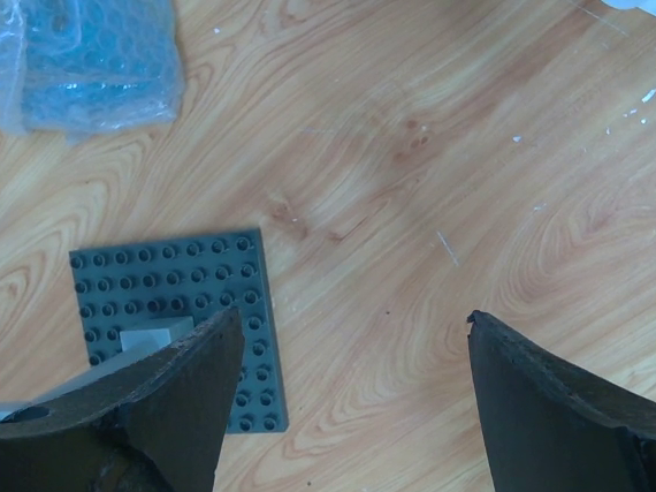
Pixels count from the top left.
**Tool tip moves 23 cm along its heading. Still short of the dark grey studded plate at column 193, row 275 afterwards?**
No.

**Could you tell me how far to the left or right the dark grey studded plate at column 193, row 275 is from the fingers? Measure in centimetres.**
Left: 10.1 cm.

